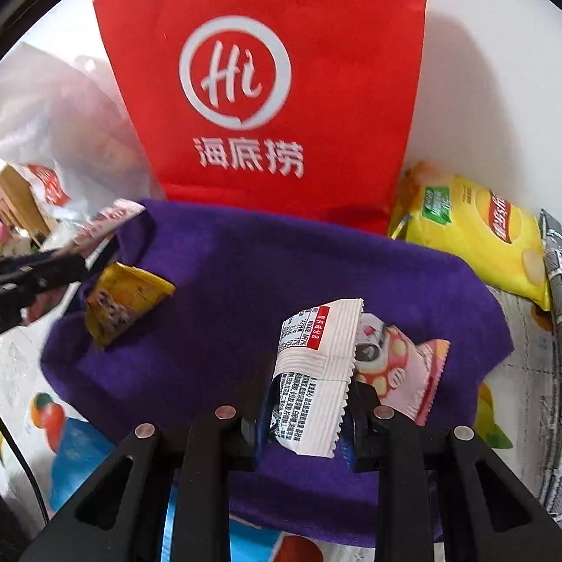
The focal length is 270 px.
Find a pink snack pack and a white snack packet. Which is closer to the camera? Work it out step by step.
Pink snack pack: pixel (403, 372), depth ≈ 13.2 cm
White snack packet: pixel (317, 381), depth ≈ 8.9 cm
Compare the depths: 8.9 < 13.2
Closer to the camera: white snack packet
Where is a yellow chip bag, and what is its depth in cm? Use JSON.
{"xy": [481, 229], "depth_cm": 19.3}
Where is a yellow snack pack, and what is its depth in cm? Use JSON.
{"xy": [122, 303], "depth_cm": 17.3}
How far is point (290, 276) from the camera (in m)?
0.218
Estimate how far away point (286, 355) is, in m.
0.098
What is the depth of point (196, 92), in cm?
13.4
